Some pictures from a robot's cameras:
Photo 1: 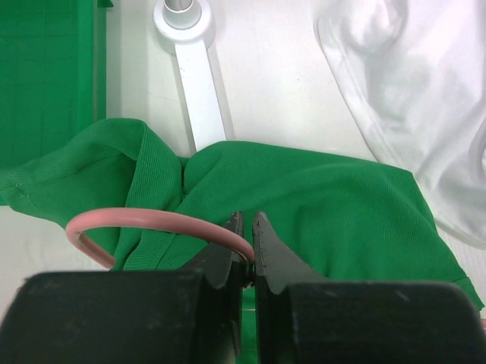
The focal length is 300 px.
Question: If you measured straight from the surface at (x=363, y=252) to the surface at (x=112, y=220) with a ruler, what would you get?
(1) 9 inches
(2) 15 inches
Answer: 1

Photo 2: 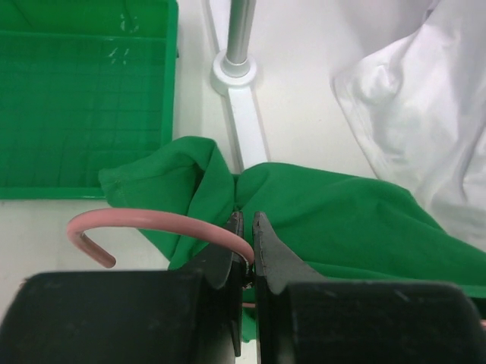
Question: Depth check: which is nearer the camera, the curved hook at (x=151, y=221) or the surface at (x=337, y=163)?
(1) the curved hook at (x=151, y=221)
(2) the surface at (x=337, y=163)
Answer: 1

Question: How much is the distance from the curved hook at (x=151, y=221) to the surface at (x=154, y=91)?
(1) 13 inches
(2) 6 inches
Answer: 1

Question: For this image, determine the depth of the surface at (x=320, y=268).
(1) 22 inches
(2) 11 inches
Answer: 2

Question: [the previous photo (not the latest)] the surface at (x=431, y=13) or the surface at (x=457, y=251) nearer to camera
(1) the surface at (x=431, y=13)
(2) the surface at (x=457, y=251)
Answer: 1

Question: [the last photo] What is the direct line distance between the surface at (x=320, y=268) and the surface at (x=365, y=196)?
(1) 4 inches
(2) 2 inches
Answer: 1

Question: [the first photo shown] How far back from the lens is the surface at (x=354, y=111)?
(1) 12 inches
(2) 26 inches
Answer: 1

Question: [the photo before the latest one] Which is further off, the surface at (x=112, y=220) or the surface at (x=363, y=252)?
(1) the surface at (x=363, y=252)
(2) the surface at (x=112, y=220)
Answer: 1

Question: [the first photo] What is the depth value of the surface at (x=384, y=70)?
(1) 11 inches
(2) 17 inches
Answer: 1

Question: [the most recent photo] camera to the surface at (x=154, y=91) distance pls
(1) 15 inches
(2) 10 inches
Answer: 1

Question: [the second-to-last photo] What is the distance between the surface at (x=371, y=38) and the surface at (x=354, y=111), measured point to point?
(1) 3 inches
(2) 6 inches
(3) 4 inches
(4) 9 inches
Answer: 1

